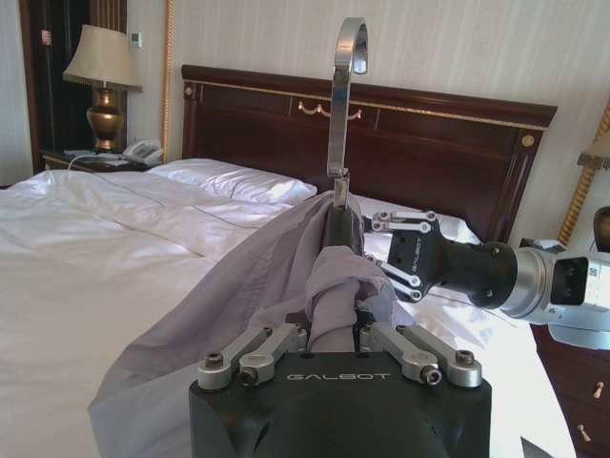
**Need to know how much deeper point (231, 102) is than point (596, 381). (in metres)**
0.99 m

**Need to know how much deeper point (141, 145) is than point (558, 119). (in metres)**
0.80 m

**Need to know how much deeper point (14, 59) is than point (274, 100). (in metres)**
0.93 m

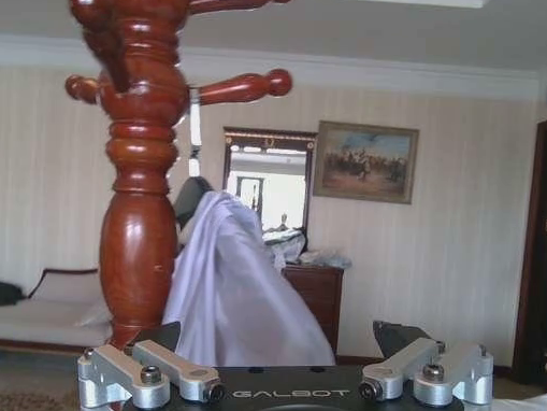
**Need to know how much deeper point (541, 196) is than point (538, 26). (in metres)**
0.67 m

